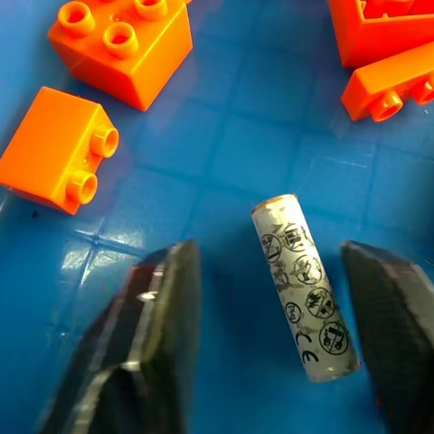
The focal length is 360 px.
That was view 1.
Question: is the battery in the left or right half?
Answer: right

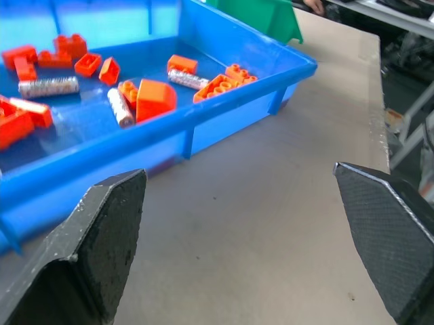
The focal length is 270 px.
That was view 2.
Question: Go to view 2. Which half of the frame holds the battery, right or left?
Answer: left

